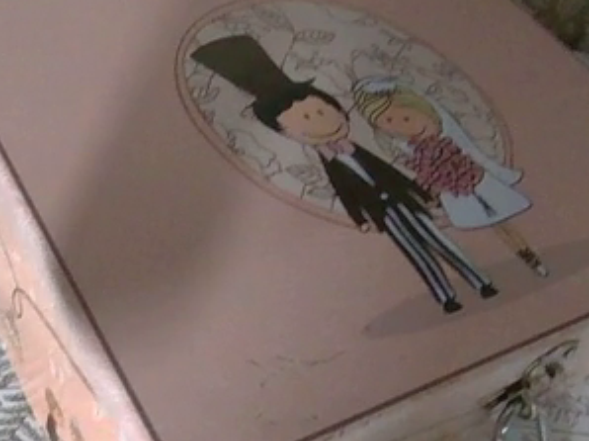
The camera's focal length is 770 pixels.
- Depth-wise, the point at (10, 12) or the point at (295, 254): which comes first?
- The point at (295, 254)
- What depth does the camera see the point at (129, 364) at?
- 167 mm
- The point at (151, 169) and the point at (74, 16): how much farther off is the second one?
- 37 mm
